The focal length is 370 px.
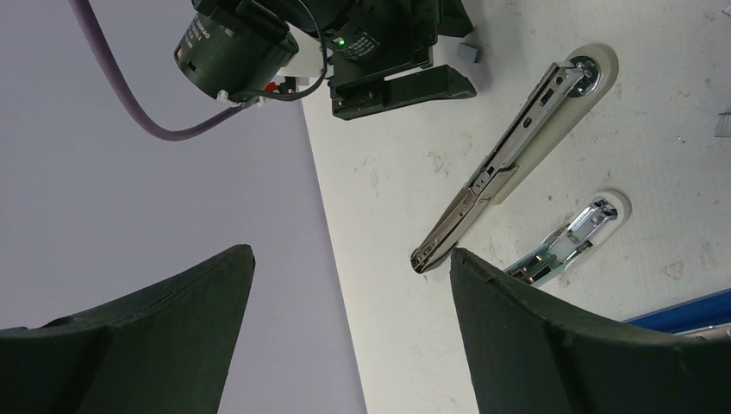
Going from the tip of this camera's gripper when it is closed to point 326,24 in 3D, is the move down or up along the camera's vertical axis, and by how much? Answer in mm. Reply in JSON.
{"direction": "up", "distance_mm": 134}

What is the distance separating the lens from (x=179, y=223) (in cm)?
60.2

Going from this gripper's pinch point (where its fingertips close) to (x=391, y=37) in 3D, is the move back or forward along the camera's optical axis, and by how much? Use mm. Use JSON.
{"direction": "forward", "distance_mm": 112}

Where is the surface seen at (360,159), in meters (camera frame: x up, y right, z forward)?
(0.078, -0.004, 0.566)

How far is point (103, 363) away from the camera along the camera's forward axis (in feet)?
0.211

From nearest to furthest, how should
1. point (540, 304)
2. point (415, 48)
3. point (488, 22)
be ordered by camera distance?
1. point (540, 304)
2. point (415, 48)
3. point (488, 22)

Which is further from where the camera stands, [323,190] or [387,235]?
[323,190]

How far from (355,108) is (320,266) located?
1.522ft

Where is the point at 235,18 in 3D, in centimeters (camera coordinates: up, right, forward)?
(10.5, -7.0, 20.2)

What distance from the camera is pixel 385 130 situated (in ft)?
1.627

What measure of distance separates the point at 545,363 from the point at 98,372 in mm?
81

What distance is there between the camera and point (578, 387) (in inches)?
2.38

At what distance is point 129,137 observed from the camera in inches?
22.70

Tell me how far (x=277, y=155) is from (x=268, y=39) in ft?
1.628

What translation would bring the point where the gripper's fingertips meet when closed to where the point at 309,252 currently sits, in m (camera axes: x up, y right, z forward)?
(-0.061, -0.099, 0.564)

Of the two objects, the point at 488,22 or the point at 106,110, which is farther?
the point at 106,110

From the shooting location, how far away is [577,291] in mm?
300

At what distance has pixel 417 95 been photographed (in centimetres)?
28.6

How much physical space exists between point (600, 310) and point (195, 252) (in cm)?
56.2

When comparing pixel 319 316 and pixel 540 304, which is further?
pixel 319 316

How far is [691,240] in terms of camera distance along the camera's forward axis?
228 mm

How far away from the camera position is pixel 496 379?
3.85 inches

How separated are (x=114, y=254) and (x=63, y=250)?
61 mm

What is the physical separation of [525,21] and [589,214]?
0.160 m

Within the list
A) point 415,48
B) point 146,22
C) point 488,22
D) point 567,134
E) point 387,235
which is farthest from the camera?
point 146,22

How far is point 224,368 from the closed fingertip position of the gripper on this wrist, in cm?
6.0

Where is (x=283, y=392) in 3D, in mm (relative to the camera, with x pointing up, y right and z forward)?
(-323, -143, 662)
